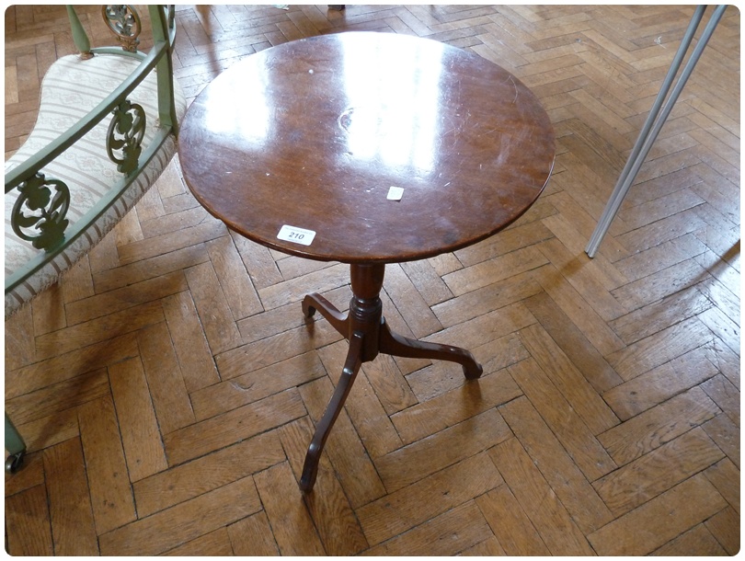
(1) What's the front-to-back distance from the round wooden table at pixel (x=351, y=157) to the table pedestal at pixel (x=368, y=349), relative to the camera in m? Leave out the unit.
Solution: 0.22
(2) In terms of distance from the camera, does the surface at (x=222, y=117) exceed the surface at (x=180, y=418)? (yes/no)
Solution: No.
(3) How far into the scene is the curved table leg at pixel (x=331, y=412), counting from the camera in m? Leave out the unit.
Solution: 1.26
